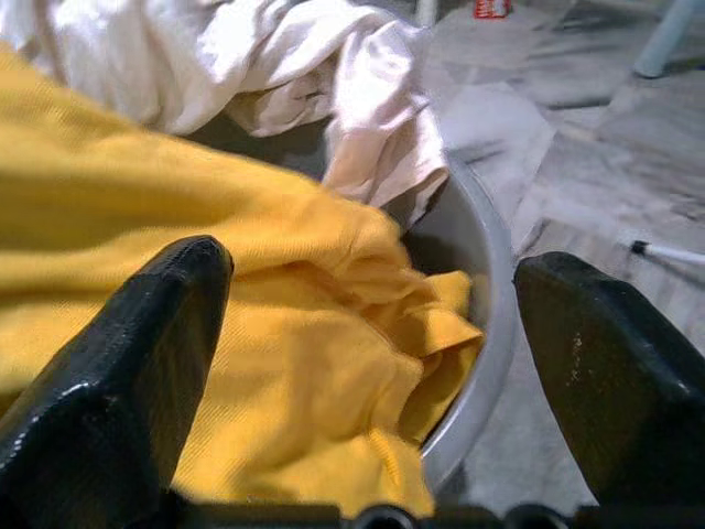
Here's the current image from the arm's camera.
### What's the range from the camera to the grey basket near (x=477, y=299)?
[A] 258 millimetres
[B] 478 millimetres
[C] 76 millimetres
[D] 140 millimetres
A

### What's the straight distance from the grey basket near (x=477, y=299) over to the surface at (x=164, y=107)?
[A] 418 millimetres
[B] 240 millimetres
B

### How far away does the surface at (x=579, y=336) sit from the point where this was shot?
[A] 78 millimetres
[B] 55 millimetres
A

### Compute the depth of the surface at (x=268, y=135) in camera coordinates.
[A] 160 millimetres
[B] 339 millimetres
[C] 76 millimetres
B

